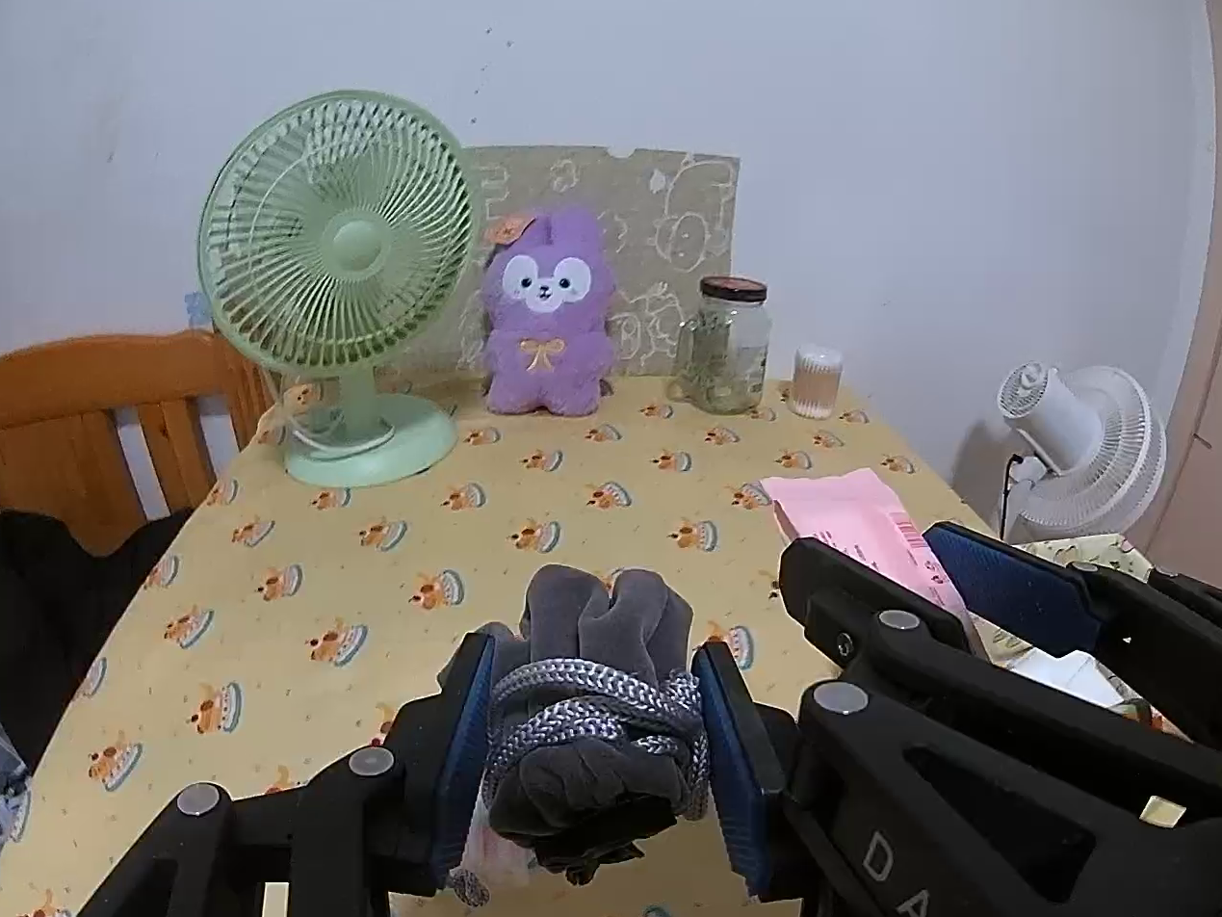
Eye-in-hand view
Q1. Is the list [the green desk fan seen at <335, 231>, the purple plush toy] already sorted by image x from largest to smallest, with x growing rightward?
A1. no

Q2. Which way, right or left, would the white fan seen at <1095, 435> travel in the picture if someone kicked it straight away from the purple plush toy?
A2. right

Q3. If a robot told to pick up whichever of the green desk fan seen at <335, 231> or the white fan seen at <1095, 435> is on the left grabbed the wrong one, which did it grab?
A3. the white fan

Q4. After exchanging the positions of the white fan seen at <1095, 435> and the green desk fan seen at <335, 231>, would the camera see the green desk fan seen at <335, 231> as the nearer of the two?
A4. no

